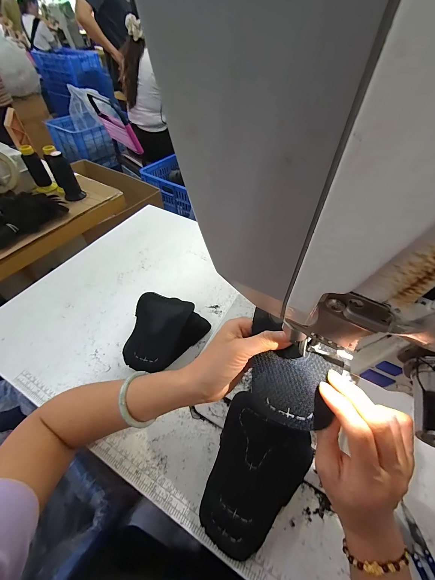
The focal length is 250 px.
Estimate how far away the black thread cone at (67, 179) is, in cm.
71.4
